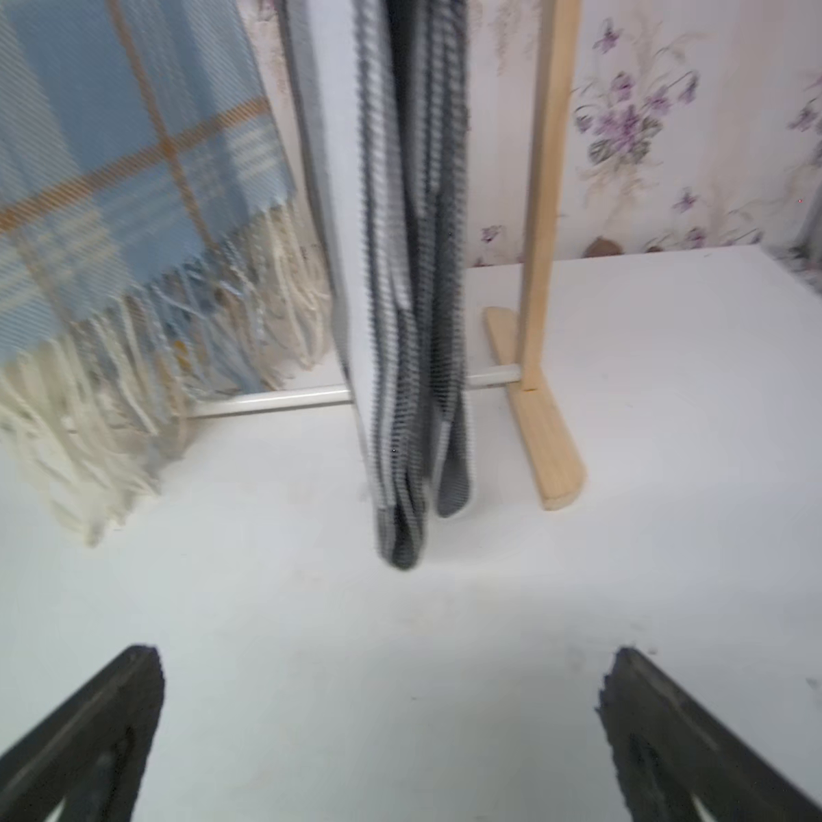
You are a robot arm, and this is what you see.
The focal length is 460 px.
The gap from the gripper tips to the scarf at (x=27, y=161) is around 295 millimetres.
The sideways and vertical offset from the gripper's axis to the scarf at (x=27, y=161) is 187 millimetres left and 89 millimetres up.
